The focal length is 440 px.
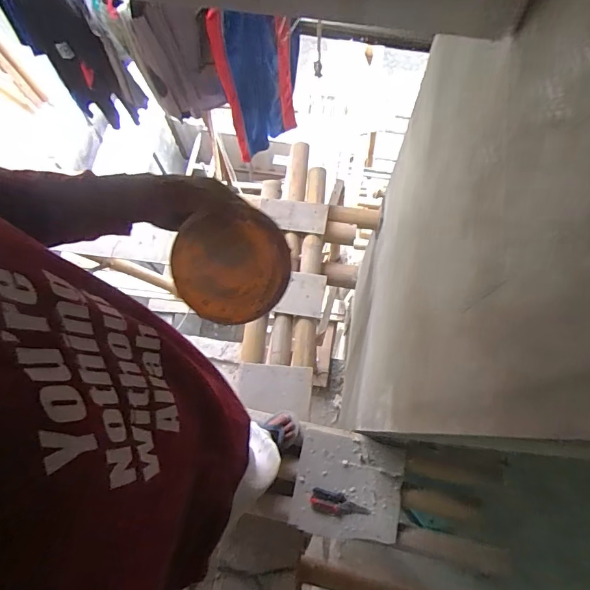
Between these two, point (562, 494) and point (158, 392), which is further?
point (562, 494)

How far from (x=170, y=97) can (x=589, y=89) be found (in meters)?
2.020

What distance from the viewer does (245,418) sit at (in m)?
0.606

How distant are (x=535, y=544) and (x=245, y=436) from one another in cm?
116.0

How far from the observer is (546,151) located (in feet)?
1.213

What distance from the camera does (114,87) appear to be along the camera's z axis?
6.464ft

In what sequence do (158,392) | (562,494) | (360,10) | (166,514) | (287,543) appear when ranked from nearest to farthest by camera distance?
(166,514)
(158,392)
(360,10)
(562,494)
(287,543)

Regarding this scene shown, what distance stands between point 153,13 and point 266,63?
0.587 meters

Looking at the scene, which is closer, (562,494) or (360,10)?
(360,10)

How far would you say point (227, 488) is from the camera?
500 millimetres

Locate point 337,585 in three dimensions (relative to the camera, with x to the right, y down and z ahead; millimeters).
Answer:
(155, 1058, 1609)

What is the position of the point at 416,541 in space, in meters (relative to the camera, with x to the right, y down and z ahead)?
(0.373, 0.760, 1.362)

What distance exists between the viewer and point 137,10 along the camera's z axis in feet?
5.331

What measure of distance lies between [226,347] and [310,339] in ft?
0.990

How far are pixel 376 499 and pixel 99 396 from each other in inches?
50.65

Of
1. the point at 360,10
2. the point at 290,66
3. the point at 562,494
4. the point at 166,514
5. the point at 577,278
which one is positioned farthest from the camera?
the point at 290,66

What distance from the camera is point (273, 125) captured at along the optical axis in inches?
94.17

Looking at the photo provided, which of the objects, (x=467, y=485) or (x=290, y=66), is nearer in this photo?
(x=467, y=485)

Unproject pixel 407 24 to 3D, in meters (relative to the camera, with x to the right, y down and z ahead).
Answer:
(0.130, -0.313, 0.511)

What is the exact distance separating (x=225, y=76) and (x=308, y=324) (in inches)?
44.49

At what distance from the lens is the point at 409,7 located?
48.9 centimetres

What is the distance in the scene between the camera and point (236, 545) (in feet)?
5.009

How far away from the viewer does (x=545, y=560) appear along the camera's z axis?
4.103 feet
